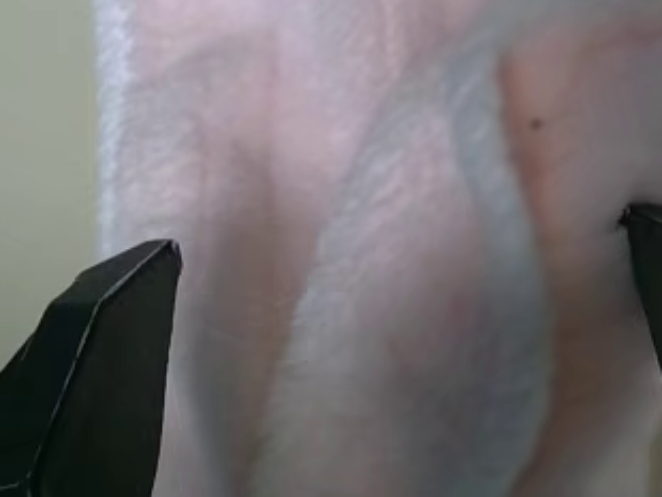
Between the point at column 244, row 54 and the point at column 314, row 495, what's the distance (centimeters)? 8.4
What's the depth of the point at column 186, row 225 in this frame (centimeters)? 15.0
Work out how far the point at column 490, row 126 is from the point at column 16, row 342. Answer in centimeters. 9.2
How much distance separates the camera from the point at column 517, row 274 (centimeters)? 12.9
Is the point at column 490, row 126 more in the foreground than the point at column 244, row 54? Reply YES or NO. YES.
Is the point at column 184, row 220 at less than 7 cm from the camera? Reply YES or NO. NO.
